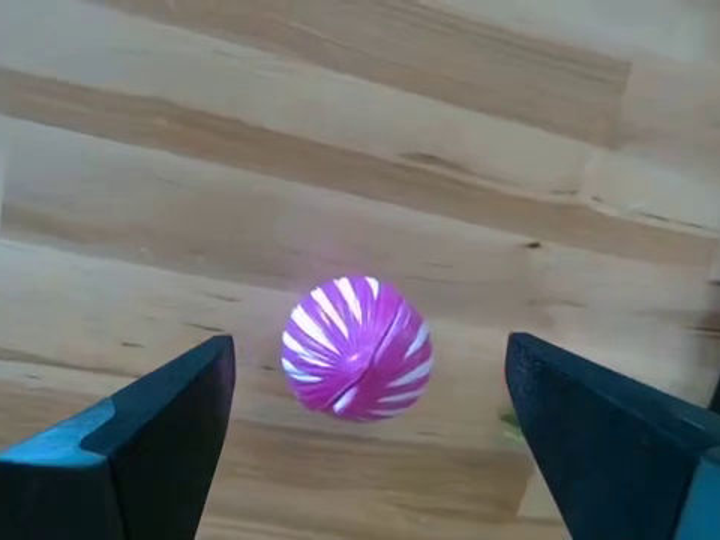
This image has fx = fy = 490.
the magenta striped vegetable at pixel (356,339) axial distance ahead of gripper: 4.4 cm
